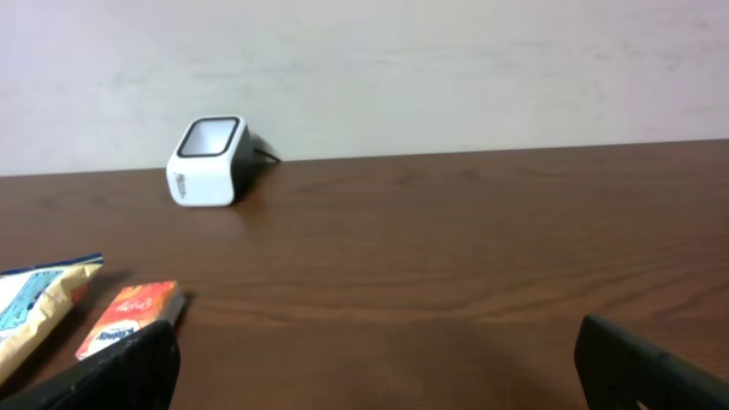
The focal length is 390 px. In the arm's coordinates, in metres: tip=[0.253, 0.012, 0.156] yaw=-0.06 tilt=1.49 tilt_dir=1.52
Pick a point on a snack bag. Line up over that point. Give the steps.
Snack bag: pixel (27, 305)
Spot straight below the gripper: below the picture
Error right in the picture ~ -0.293 m
Error up in the picture ~ 0.169 m
Picture right, in the arm's axes = (cos(yaw), sin(yaw)) = (cos(-0.06), sin(-0.06)) = (0.998, -0.060)
Picture up, in the arm's axes = (-sin(yaw), cos(yaw)) = (0.060, 0.998)
Move = error right * picture right + error up * picture up = -0.293 * (0.998, -0.060) + 0.169 * (0.060, 0.998) = (-0.282, 0.186) m
Goal = tip + move = (0.253, 0.012) + (-0.282, 0.186) = (-0.029, 0.198) m
Distance to move = sqrt((-0.282)**2 + 0.186**2) = 0.338 m
Already lined up (within 0.02 m)? 0.338 >= 0.02, so no
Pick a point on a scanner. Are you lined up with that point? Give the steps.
Scanner: pixel (206, 161)
Spot straight below the gripper: below the picture
Error right in the picture ~ -0.216 m
Error up in the picture ~ 0.384 m
Picture right, in the arm's axes = (cos(yaw), sin(yaw)) = (cos(-0.06), sin(-0.06)) = (0.998, -0.060)
Picture up, in the arm's axes = (-sin(yaw), cos(yaw)) = (0.060, 0.998)
Move = error right * picture right + error up * picture up = -0.216 * (0.998, -0.060) + 0.384 * (0.060, 0.998) = (-0.193, 0.396) m
Goal = tip + move = (0.253, 0.012) + (-0.193, 0.396) = (0.060, 0.408) m
Distance to move = sqrt((-0.193)**2 + 0.396**2) = 0.441 m
Lined up (within 0.02 m)? 0.441 >= 0.02, so no
